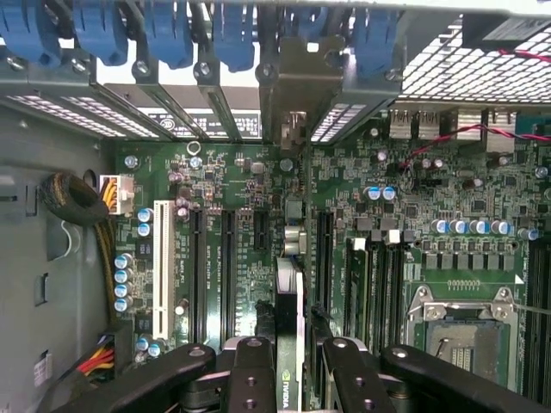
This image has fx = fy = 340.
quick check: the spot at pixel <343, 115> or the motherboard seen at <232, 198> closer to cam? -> The spot at pixel <343, 115> sits closer.
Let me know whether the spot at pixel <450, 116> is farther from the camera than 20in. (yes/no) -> no
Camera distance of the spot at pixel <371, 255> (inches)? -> About 9in from the camera.
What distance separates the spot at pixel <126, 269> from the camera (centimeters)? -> About 22cm from the camera.
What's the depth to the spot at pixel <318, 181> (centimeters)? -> Roughly 22cm from the viewpoint.
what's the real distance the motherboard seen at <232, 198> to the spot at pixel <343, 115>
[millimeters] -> That's roughly 100mm.
